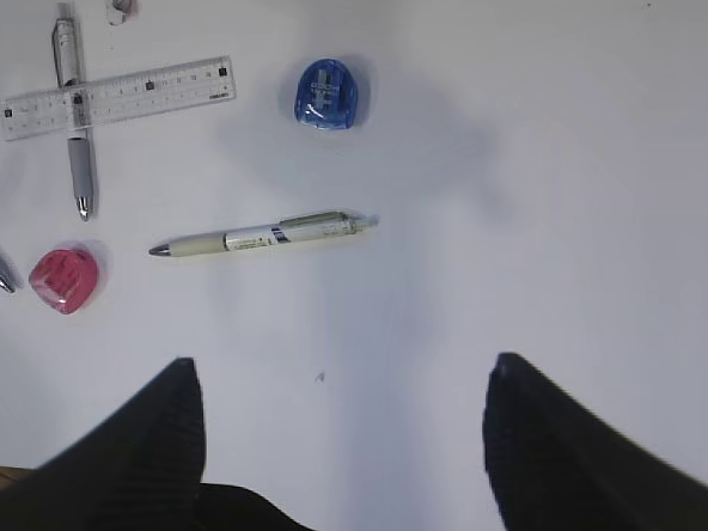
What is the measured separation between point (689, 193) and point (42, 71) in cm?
42.3

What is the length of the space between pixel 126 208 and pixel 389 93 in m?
0.19

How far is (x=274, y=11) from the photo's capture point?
37.6 centimetres

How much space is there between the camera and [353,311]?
0.37 m

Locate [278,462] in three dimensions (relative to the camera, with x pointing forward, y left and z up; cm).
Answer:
(38.1, 4.9, -12.6)

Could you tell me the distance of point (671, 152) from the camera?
1.099 ft

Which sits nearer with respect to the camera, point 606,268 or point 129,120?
point 606,268

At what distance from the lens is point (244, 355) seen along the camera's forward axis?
38.4 centimetres

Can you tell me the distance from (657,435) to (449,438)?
11.6 centimetres

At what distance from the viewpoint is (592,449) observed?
0.08 metres

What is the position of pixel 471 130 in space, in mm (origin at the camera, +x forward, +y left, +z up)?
(355, -71, 82)

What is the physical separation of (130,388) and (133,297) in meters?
0.06

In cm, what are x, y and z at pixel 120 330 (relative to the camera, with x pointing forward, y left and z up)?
(39.9, 15.9, -4.4)

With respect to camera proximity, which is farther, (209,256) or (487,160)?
(209,256)

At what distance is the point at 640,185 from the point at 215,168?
10.21 inches

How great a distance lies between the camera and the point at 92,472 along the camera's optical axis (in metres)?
0.08

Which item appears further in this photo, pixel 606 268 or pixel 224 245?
pixel 224 245

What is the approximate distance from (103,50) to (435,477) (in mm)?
355

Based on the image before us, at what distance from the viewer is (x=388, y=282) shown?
0.36 metres

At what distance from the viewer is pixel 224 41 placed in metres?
0.38

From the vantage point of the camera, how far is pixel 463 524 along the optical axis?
0.36 meters
